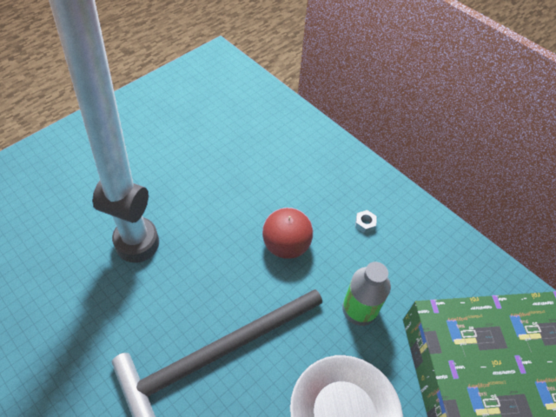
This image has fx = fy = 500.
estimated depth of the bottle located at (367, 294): 26.9 inches
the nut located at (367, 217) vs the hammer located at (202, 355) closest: the hammer
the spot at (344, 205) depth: 34.8 inches
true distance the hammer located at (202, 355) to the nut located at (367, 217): 14.3 inches
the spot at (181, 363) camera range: 27.1 inches
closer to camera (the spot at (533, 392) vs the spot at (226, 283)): the spot at (533, 392)
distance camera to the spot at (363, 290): 27.0 inches
